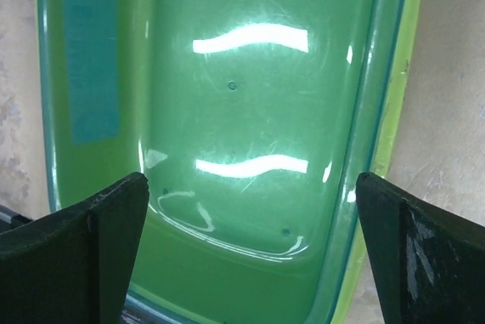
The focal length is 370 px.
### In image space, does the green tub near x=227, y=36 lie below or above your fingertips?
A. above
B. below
A. above

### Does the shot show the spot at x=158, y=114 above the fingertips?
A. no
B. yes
B. yes

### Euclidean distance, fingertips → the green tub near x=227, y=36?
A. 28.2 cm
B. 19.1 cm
B. 19.1 cm

